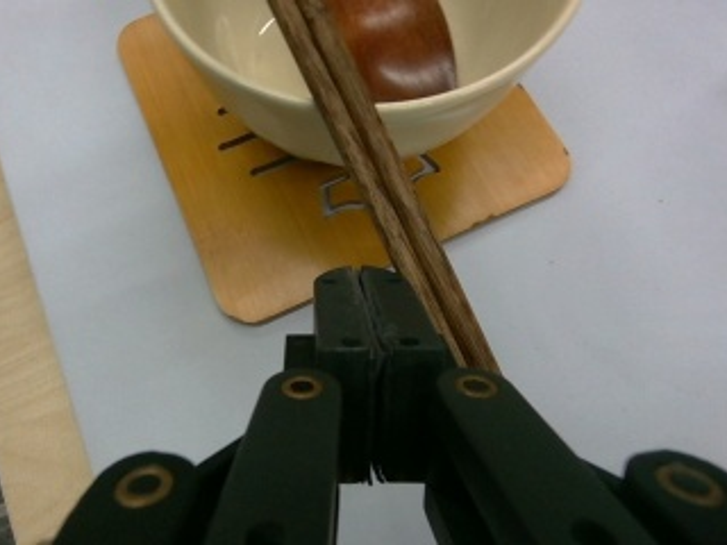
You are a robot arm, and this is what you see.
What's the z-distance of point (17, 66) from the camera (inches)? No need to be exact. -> Around 8 in.
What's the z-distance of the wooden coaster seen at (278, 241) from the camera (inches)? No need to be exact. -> Around 7 in.
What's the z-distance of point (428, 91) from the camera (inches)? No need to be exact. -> Around 6 in.
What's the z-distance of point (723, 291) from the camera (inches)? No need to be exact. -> Around 7 in.
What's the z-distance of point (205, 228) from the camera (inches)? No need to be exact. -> Around 7 in.
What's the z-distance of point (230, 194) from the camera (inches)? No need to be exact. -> Around 7 in.
